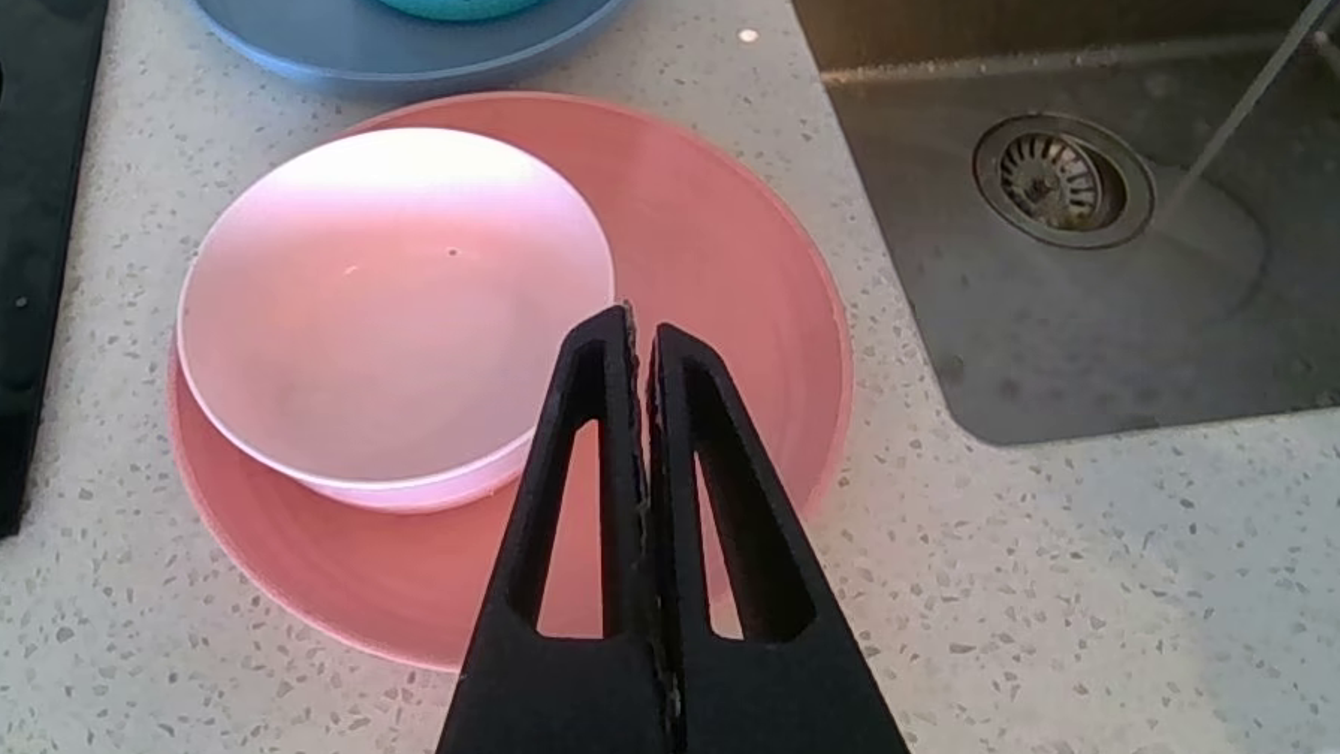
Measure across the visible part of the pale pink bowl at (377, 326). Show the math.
Actual size ≈ 12.1 cm
Opposite edges: (295, 479), (480, 136)
Apparent size = √((480 − 295)² + (479 − 136)²) = 390 px
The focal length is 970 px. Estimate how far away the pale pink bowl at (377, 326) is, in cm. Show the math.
Distance = focal length × actual size / apparent size = 970 × 12.1 / 390 = 30.1 cm
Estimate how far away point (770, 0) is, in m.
0.420
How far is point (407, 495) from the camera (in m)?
0.274
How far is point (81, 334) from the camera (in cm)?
34.2
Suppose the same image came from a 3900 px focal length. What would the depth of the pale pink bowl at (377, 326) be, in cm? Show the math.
Distance = focal length × actual size / apparent size = 3900 × 12.1 / 390 = 121.0 cm
